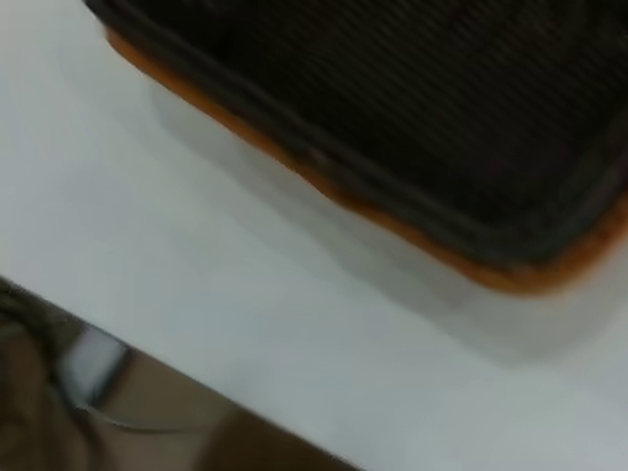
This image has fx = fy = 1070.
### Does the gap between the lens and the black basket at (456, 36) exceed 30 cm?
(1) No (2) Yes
(2)

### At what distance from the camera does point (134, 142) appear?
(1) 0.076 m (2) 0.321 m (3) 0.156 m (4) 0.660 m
(4)

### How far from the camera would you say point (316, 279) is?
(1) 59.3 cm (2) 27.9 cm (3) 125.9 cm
(1)

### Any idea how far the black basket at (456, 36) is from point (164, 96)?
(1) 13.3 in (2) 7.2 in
(2)

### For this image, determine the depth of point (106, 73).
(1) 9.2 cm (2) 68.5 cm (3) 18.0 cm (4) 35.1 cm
(2)

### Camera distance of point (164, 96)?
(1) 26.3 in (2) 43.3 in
(1)

